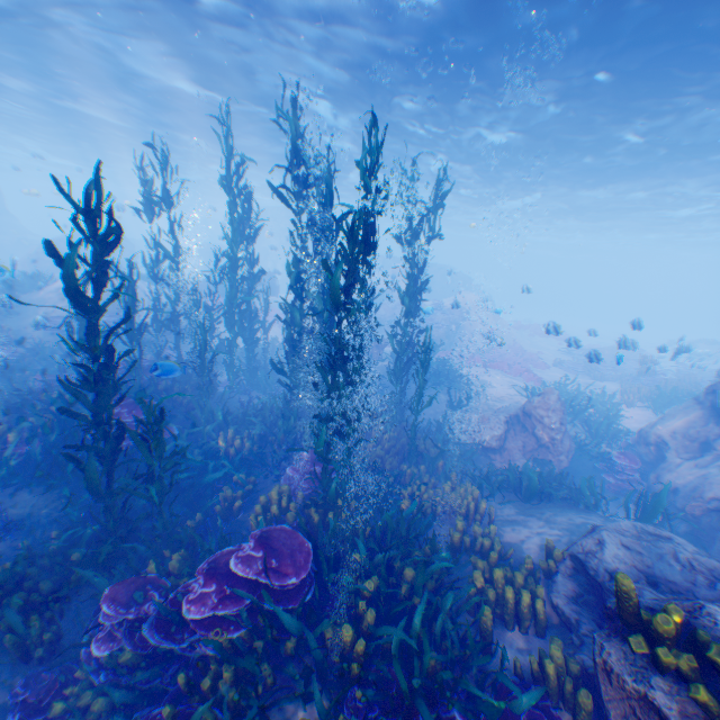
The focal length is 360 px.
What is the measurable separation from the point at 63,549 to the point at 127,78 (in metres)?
20.5

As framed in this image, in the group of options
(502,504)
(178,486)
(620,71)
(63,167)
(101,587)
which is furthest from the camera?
(63,167)

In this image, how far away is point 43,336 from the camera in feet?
50.5

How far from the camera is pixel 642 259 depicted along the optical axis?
72812 millimetres

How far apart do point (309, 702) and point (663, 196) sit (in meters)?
35.9

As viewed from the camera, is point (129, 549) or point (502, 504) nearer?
point (129, 549)

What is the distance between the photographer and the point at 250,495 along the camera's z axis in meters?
8.21

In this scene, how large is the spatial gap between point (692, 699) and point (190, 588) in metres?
5.36

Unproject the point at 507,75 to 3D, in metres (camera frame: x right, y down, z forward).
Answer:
(5.45, -10.47, 13.27)

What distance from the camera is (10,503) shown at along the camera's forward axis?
6.79 meters

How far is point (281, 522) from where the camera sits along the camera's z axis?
6.74 metres

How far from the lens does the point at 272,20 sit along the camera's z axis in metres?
11.6

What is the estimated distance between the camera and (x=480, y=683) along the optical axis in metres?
4.30

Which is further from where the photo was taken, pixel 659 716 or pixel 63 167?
pixel 63 167

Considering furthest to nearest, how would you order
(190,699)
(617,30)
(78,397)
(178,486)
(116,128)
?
1. (116,128)
2. (617,30)
3. (178,486)
4. (78,397)
5. (190,699)

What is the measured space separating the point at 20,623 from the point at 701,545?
1342 centimetres

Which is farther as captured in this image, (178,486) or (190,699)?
(178,486)

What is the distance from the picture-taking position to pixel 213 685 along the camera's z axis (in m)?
4.18

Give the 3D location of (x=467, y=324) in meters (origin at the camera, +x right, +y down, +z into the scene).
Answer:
(8.20, -2.70, 27.47)

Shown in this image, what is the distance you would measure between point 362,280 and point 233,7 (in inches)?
460

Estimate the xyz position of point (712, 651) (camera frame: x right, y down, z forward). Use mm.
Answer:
(2849, 2358, 2908)

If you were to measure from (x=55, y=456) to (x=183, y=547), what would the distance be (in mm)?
3574

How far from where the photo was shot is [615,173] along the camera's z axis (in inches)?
896
